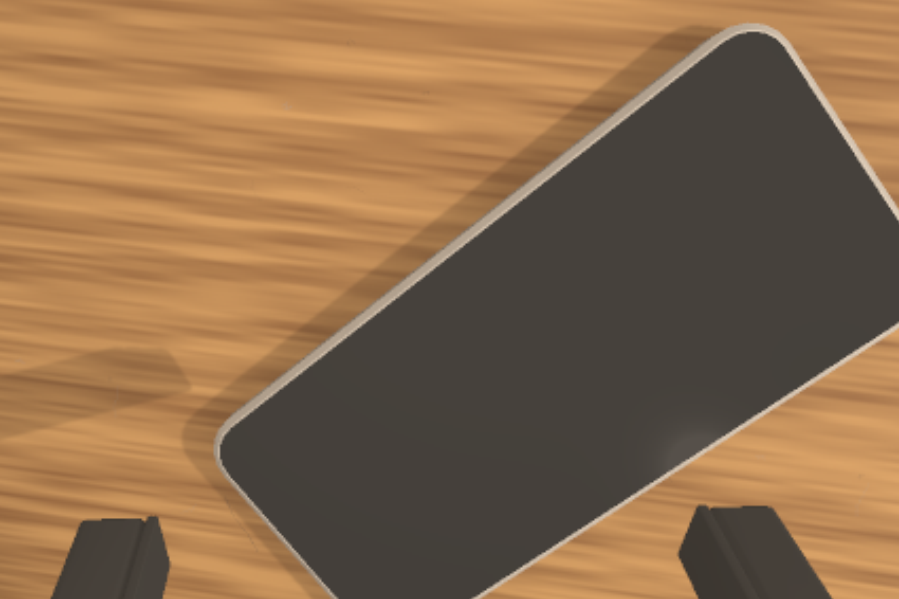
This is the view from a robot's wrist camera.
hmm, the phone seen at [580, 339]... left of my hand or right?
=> Should be right.
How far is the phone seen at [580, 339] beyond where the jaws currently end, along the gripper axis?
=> Around 2.6 in forward.
